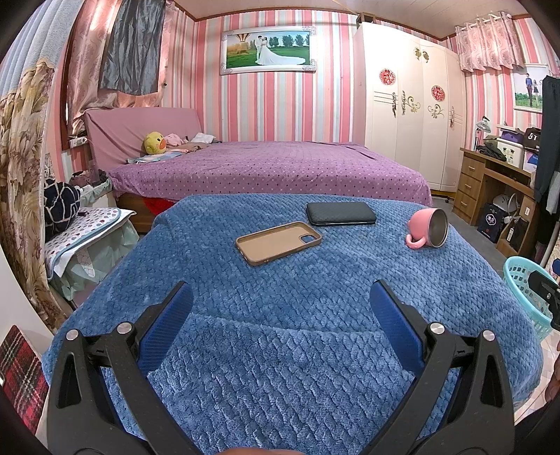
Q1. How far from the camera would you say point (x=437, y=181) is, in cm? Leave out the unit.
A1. 224.0

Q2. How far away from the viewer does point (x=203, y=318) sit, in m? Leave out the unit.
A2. 0.222

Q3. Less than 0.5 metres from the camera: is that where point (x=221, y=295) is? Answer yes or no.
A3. yes

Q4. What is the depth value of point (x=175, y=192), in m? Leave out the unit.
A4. 1.126

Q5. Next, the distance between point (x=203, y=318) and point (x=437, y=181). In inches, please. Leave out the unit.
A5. 118.3

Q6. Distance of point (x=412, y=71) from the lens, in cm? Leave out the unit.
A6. 172.5

